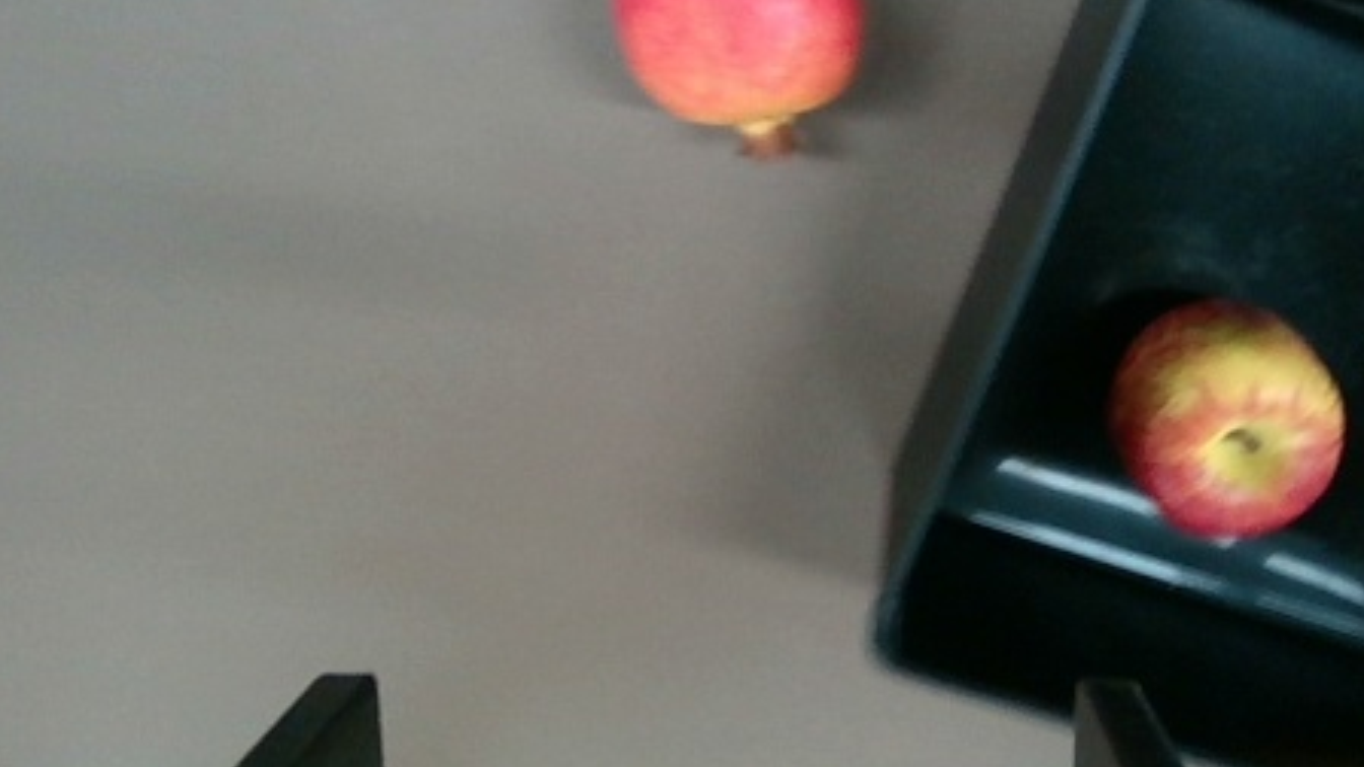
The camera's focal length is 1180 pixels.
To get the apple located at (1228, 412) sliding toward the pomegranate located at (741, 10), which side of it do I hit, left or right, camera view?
Right.
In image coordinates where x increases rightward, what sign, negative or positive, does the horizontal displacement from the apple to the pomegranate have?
Negative.
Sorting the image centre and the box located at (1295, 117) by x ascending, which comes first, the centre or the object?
The centre.
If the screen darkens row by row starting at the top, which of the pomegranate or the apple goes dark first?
The pomegranate.
